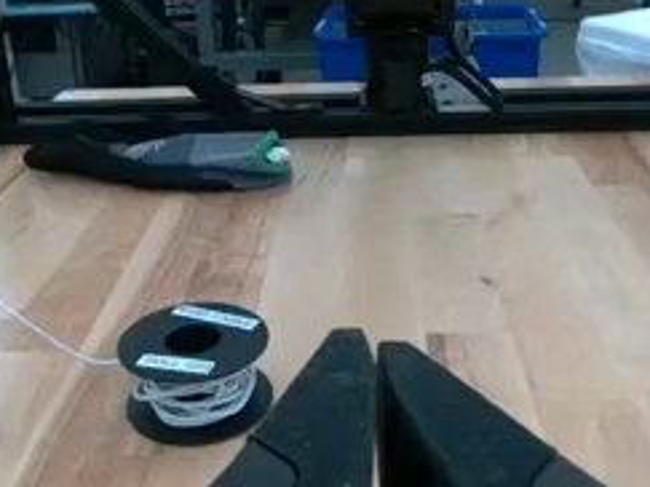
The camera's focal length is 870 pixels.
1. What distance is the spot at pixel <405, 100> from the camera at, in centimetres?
73.9 cm.
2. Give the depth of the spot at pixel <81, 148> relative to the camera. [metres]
0.677 m.
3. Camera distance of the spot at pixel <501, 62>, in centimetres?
210.8 cm.
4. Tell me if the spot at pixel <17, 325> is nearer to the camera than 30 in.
Yes.
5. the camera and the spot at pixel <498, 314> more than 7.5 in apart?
Yes.
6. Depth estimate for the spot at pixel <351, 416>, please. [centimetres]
8.1 cm.
